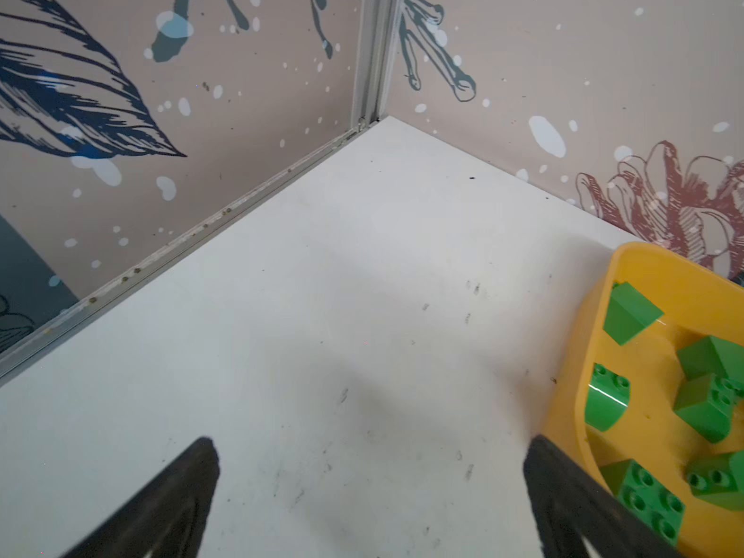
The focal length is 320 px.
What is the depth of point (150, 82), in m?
0.267
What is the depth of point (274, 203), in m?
0.349
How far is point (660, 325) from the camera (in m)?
0.313
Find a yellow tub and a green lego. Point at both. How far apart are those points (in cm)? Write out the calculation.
Yellow tub: pixel (656, 437), depth ≈ 24.9 cm
Green lego: pixel (728, 480), depth ≈ 21.0 cm
Gap in the image plane ≈ 1.5 cm
Depth gap = 24.9 - 21.0 = 3.9 cm
Total distance = sqrt(gap in the image plane^2 + depth gap^2) = sqrt(1.5^2 + 3.9^2) = 4.2 cm
